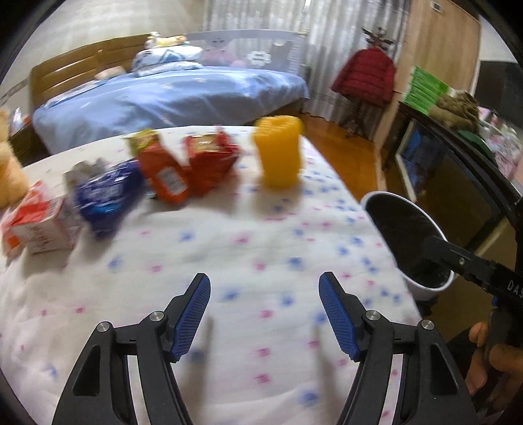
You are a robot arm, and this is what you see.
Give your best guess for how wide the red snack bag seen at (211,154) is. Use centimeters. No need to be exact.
5 cm or so.
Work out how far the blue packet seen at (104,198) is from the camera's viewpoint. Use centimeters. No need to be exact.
The camera is 15 cm from the blue packet seen at (104,198).
